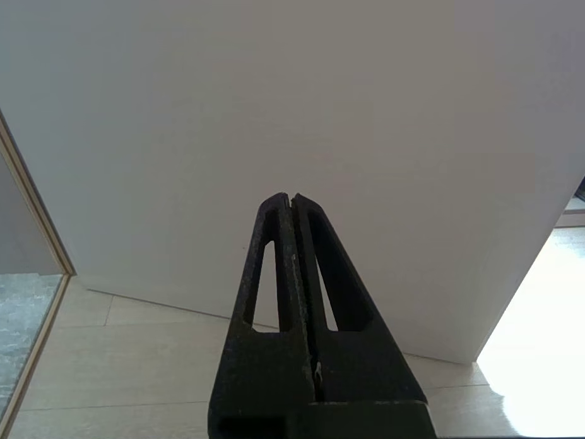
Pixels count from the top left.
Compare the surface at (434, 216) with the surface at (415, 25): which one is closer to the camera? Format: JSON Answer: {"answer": "surface at (415, 25)"}
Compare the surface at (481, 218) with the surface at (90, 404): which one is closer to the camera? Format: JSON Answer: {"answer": "surface at (481, 218)"}
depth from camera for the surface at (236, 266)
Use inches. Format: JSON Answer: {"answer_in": 32.3}
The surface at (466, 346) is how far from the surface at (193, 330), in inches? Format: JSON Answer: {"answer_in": 23.1}
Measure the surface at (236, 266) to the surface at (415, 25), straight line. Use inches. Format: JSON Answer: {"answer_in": 20.6}
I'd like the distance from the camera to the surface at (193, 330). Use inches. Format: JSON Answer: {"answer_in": 36.9}
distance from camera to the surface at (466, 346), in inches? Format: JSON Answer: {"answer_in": 33.9}
